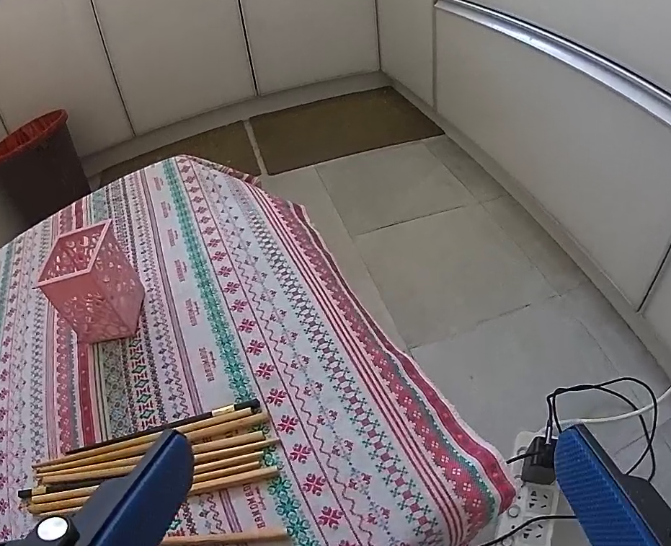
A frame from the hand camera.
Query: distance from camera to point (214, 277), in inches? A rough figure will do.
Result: 19
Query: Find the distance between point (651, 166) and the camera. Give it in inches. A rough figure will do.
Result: 18
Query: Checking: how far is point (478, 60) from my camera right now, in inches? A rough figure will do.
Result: 31
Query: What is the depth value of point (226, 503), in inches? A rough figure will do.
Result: 12
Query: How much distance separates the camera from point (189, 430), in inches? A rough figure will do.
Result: 13
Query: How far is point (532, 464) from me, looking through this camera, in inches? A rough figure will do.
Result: 17
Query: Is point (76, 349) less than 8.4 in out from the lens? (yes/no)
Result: no
